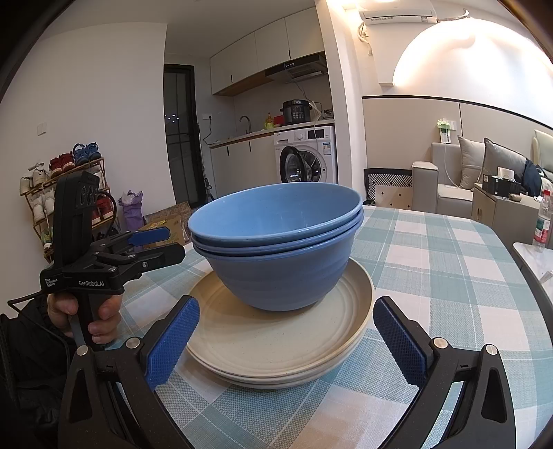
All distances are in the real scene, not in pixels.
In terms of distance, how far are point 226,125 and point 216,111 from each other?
10.76 inches

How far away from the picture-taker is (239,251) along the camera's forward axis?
131 millimetres

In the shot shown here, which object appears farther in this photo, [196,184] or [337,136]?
[196,184]

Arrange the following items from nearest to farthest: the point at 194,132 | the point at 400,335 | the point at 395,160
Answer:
the point at 400,335
the point at 395,160
the point at 194,132

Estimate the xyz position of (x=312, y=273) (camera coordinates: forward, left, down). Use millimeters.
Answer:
(150, -18, 25)

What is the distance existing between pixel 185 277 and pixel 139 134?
5.786 feet

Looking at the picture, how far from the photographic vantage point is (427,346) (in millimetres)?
61

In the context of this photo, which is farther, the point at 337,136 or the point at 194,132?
the point at 194,132

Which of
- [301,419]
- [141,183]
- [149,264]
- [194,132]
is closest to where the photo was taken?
[301,419]

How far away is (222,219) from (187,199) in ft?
8.601

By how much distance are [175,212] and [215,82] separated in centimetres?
200.5

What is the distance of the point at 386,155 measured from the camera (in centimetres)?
184.3

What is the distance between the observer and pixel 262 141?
2.070 m

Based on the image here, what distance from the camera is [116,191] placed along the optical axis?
4.218 ft

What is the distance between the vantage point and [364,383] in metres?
0.134

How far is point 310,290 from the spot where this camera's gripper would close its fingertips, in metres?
0.039

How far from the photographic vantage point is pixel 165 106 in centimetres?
192.7

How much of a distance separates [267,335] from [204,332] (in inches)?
2.60

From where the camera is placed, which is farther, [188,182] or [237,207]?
[188,182]

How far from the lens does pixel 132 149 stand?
1313 millimetres

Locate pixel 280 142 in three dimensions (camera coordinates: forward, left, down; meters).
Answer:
(1.844, 0.060, -0.903)

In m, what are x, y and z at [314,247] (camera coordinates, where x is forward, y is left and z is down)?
(0.132, -0.017, 0.006)

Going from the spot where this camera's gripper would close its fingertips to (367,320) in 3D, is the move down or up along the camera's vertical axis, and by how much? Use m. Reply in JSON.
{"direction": "down", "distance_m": 0.026}

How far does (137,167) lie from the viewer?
1.393 m

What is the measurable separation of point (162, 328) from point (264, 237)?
0.252 ft

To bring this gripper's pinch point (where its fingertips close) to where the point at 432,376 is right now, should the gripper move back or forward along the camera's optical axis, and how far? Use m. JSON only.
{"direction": "back", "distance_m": 0.084}

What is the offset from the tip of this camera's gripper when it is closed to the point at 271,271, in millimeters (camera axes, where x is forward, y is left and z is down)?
(10, 11, -15)
